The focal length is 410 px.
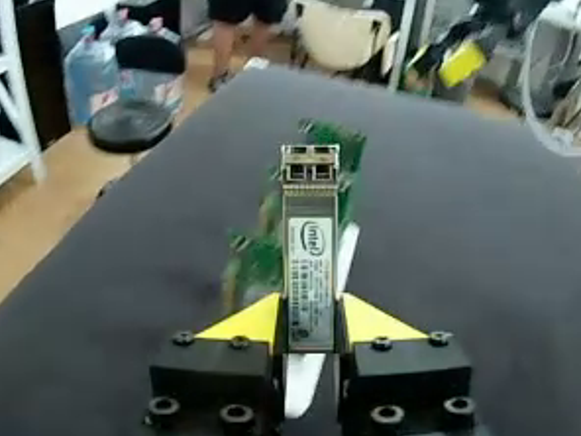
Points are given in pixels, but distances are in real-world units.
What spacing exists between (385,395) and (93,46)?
2.138 metres

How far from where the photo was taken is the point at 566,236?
18.98 inches

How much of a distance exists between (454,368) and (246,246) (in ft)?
0.609

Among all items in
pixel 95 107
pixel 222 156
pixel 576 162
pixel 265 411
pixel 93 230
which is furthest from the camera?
pixel 95 107

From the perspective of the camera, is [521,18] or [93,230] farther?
[93,230]

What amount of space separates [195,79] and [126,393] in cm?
246.7

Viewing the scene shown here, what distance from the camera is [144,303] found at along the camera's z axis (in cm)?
37.8

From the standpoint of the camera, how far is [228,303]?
0.304m

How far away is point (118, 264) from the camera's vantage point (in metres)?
0.407

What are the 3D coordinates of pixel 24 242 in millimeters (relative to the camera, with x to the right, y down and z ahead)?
(-997, 136, 1329)

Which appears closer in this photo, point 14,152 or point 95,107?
point 14,152

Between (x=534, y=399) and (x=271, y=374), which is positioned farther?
(x=534, y=399)

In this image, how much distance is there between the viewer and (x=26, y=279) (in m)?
0.369

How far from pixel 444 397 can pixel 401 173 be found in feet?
1.701

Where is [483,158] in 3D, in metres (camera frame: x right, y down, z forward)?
(0.314, -0.089, 0.615)

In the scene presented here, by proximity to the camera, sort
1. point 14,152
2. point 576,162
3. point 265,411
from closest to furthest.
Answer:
point 265,411
point 576,162
point 14,152

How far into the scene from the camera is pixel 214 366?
0.081 meters

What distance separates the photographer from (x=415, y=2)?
6.799ft

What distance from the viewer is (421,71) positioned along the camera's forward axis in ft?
1.508

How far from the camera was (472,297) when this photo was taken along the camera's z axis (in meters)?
0.410

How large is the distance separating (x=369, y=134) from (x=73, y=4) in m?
2.179

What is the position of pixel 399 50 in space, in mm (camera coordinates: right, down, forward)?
(641, -970, 2214)

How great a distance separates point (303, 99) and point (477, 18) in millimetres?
402
